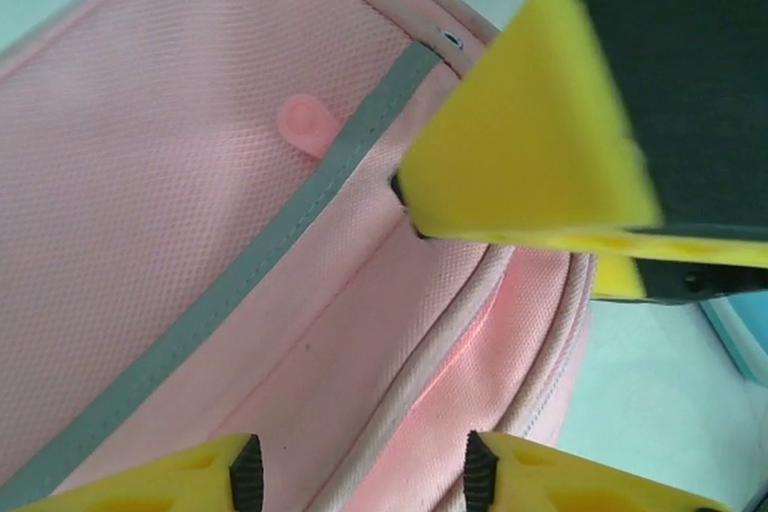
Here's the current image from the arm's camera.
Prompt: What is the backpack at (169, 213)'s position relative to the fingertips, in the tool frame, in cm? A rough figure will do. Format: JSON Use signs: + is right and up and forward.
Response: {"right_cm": -6, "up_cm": 1, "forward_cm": 8}

